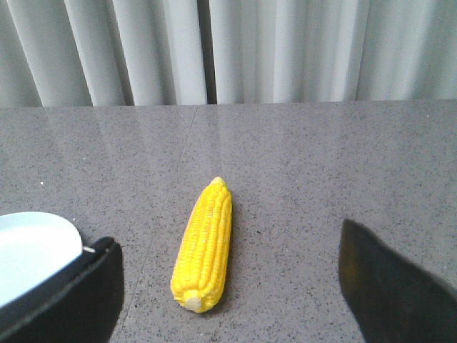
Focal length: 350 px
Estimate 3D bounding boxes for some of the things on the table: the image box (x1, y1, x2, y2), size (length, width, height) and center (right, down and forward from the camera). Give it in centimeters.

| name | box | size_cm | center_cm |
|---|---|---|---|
| yellow corn cob | [171, 177, 232, 313] | [16.5, 4.5, 4.9] | [-1.9, 7.1, 37.6] |

